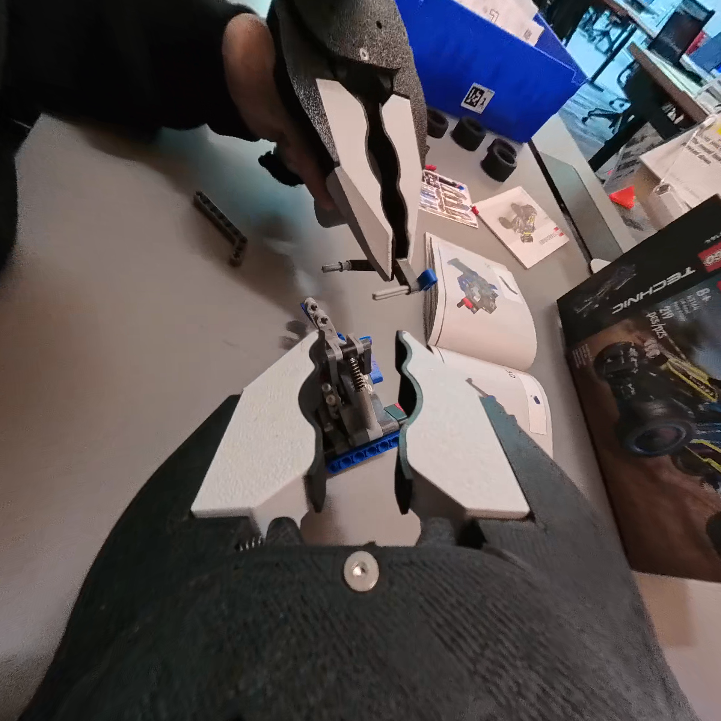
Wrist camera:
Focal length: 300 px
what is distance of the surface at column 434, row 620 to the camera

around 4 cm

what is distance of the surface at column 500, row 112 to the camera

around 47 cm

what is distance of the surface at column 109, row 235 to the camera

around 19 cm

what is distance of the surface at column 717, row 164 to the camera

around 30 cm

what is distance of the surface at column 661, row 224 to the camera

around 32 cm

what is distance of the surface at column 644, row 5 to the camera

around 440 cm

